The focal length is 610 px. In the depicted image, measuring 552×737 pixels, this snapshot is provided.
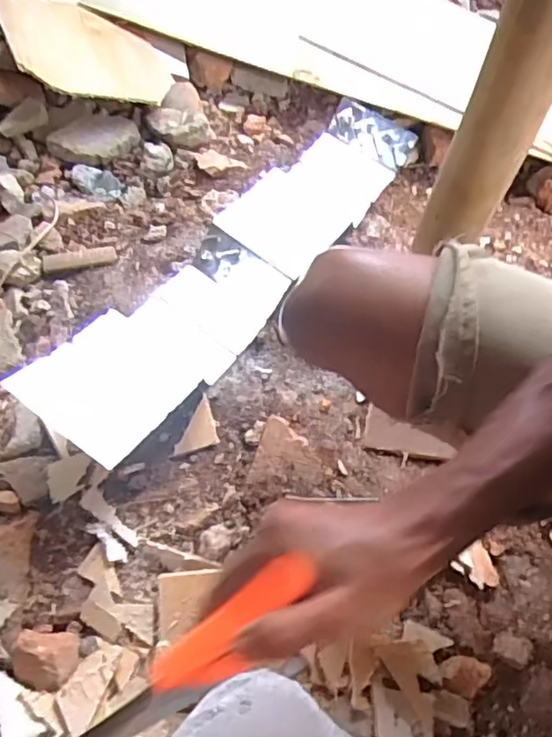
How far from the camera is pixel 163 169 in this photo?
85.1 cm

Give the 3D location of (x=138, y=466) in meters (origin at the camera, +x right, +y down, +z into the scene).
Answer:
(-0.138, 0.098, 0.620)

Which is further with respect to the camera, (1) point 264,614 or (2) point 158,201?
(2) point 158,201

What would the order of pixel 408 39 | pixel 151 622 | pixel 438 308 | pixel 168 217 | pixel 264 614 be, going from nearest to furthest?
pixel 264 614 → pixel 438 308 → pixel 151 622 → pixel 168 217 → pixel 408 39

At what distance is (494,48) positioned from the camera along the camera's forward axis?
1.593 ft

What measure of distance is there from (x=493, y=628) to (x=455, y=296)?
14.09 inches

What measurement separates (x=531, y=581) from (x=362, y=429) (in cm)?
22.9

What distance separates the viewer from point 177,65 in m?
0.94

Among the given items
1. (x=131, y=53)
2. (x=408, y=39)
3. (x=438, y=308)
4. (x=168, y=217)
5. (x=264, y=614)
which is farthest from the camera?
(x=408, y=39)

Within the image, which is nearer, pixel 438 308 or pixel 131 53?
pixel 438 308

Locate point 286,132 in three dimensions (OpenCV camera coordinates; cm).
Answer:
(1.8, -39.5, 101.4)

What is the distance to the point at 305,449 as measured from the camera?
2.090ft

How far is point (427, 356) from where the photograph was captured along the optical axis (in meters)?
0.43

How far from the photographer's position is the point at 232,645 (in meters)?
0.31

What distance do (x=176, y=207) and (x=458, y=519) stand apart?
24.46 inches

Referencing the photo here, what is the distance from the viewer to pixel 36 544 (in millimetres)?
568

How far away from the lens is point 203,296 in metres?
0.76

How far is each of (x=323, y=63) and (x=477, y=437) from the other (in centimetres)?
80.3

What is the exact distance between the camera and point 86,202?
0.81 m

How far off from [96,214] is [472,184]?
0.47 metres

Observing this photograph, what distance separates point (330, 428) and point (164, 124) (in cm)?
51.8

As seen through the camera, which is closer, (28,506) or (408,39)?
(28,506)

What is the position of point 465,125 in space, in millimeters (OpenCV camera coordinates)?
(172, -221, 549)
